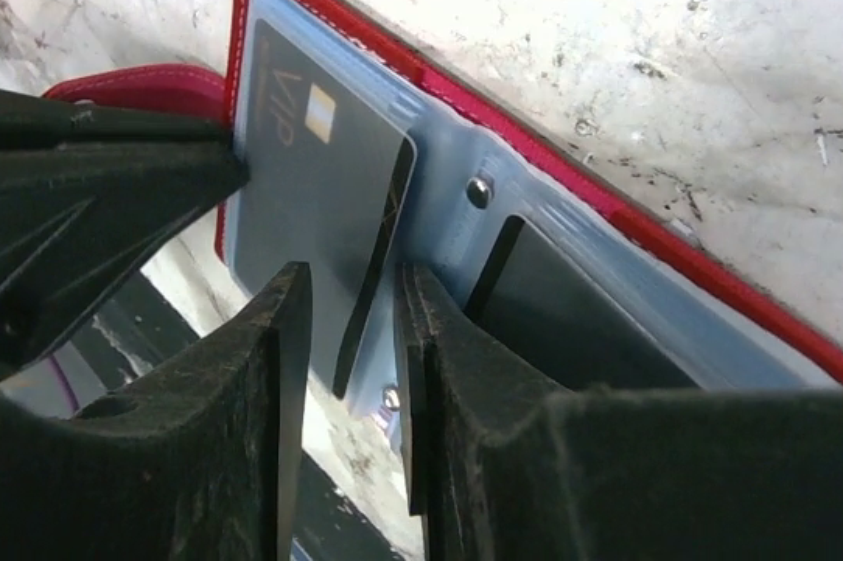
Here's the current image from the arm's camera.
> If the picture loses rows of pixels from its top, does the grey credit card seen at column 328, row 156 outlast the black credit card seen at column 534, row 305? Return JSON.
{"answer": "no"}
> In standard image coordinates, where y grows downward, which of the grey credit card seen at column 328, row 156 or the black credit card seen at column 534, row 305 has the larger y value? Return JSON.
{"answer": "the black credit card"}
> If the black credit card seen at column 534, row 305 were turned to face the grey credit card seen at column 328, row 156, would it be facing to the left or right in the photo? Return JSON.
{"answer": "left"}
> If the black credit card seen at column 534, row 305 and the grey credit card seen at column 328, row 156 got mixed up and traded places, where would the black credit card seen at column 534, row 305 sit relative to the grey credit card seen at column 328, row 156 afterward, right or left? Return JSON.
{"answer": "left"}
